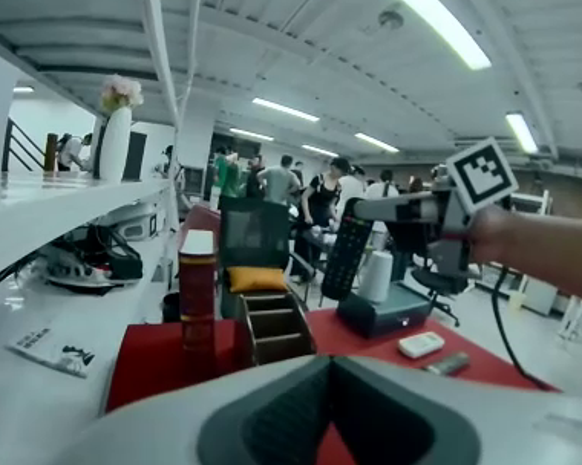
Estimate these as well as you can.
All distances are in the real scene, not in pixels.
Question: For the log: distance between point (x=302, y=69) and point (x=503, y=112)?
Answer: Approx. 2.96 m

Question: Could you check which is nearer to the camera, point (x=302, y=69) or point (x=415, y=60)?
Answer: Point (x=415, y=60)

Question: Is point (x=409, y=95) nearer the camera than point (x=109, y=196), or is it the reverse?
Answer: Point (x=109, y=196)

